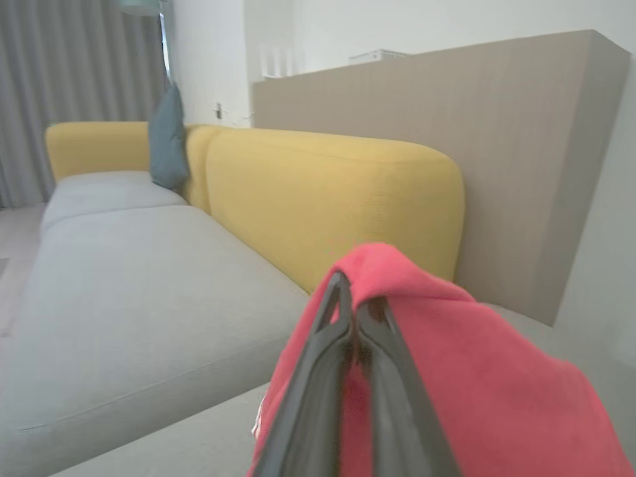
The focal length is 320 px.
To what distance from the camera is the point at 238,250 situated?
0.976 m

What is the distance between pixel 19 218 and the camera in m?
2.507

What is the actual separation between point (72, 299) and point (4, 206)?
296.1 centimetres

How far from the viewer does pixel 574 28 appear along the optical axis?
695mm

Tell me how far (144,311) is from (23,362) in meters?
0.185

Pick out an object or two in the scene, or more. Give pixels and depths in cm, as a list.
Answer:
- teal cushion (167, 138): 164.7 cm
- yellow backrest (326, 191): 70.1 cm

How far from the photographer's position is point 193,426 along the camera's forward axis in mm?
399

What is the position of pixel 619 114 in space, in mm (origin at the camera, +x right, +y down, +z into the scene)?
(679, -285, 653)

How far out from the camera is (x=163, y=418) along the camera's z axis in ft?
1.614

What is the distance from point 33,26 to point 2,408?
11.089ft

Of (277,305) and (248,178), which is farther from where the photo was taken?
(248,178)

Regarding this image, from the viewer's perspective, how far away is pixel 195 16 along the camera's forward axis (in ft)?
7.305

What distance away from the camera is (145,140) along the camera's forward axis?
2.391 m

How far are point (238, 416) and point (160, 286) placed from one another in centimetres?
41.6

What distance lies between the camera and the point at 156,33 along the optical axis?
3.067m

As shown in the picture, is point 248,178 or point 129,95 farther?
point 129,95

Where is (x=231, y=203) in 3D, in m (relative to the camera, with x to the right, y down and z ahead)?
(-0.315, -0.129, 1.240)

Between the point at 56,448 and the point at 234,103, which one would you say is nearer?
the point at 56,448
